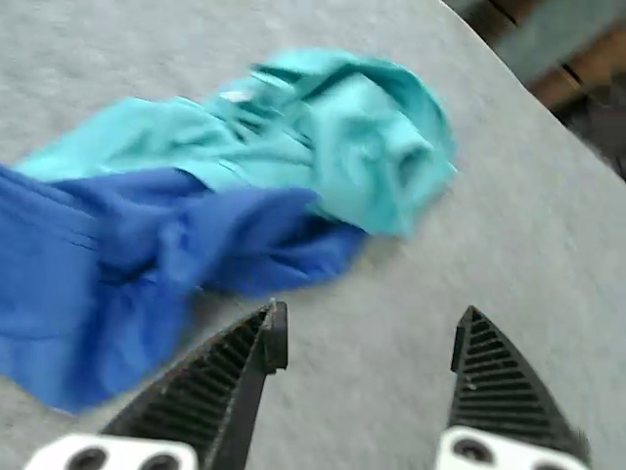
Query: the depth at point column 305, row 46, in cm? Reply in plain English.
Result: Measured from the camera, point column 305, row 46 is 34.6 cm away.
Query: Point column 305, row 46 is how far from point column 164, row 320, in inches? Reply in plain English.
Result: Between point column 164, row 320 and point column 305, row 46, the distance is 9.0 in.
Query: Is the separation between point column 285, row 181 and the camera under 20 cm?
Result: No.
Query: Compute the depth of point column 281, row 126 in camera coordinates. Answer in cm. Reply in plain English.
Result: The depth of point column 281, row 126 is 31.2 cm.
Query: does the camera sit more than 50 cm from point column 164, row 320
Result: No.
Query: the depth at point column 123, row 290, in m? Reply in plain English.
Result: The distance between the lens and point column 123, row 290 is 0.275 m.
